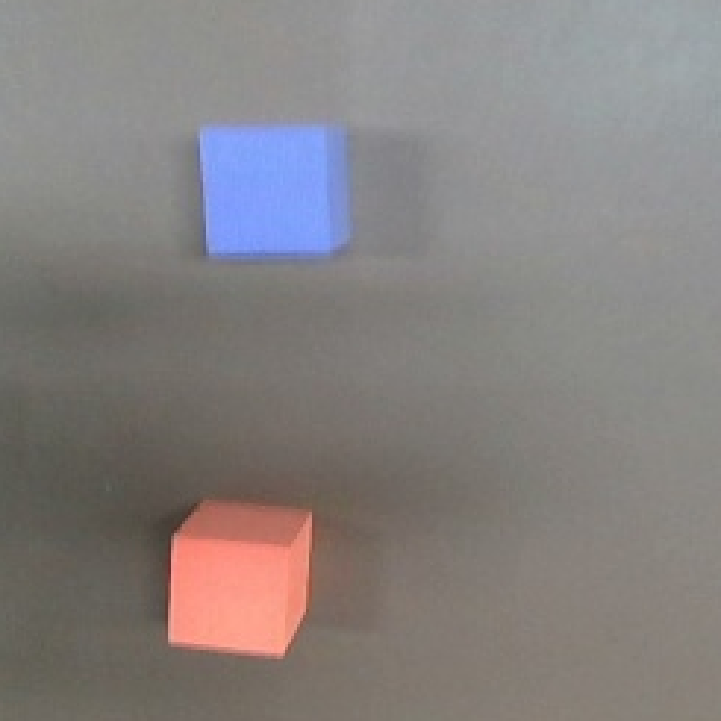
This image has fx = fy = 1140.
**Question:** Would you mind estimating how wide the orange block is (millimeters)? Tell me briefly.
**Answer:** Maybe 69 millimeters.

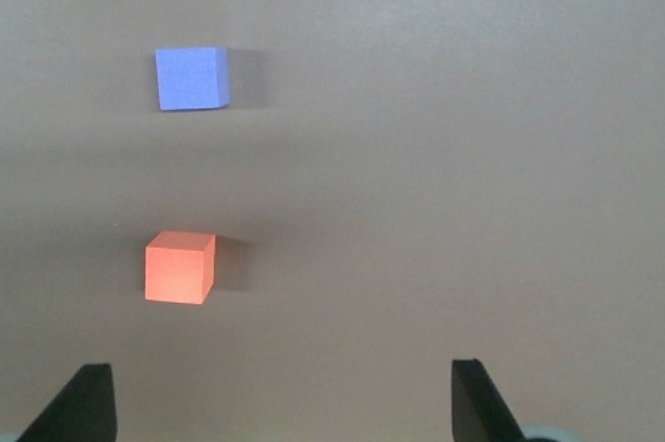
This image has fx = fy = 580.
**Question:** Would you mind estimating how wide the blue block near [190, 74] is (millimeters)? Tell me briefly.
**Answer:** Maybe 69 millimeters.

